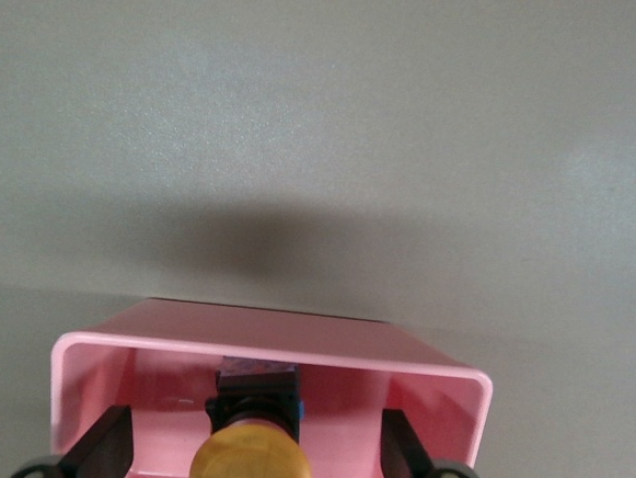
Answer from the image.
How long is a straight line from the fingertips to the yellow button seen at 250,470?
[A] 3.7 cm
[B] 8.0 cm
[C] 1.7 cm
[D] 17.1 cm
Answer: A
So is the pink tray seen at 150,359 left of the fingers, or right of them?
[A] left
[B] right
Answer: A
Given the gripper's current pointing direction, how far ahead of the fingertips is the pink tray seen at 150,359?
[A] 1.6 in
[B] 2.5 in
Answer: A
